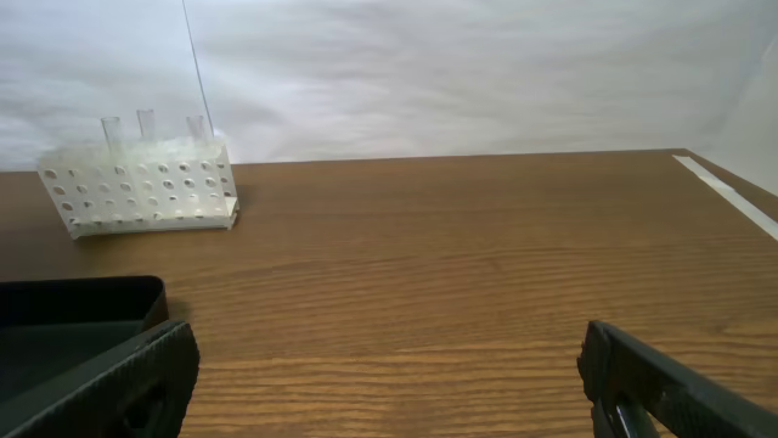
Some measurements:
**fingertips—the white perforated plastic rack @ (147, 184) distance, in cm?**
41.9

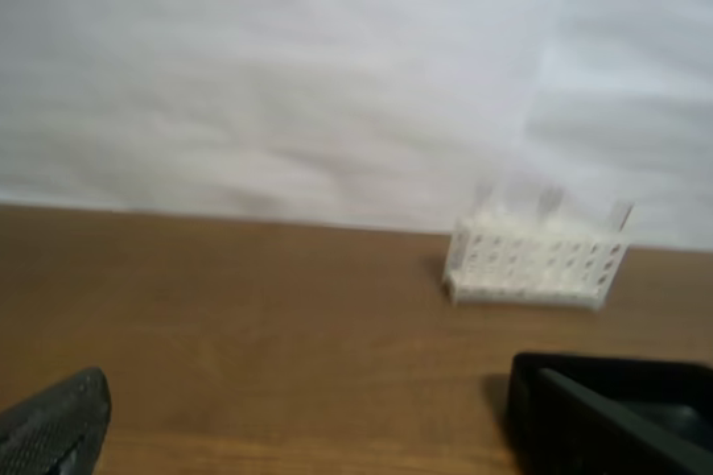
**fingertips—the white perforated plastic rack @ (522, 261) distance, in cm?**
43.1

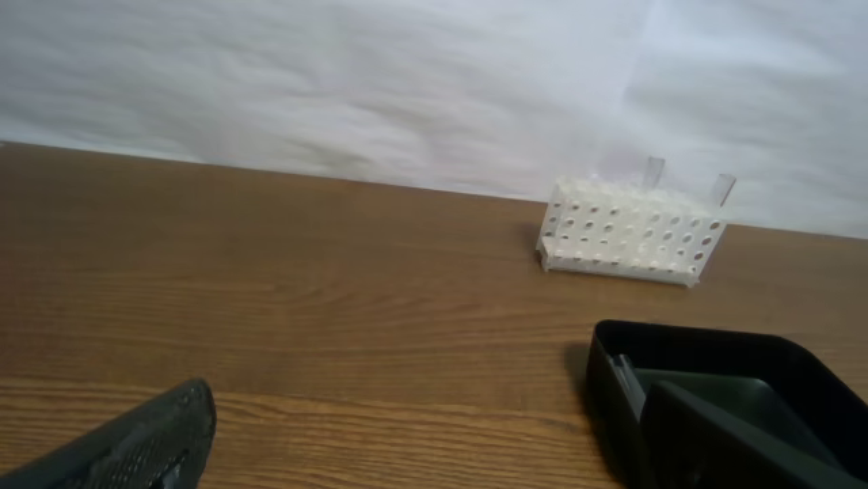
**fingertips—the white perforated plastic rack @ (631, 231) distance, in cm?**
42.8

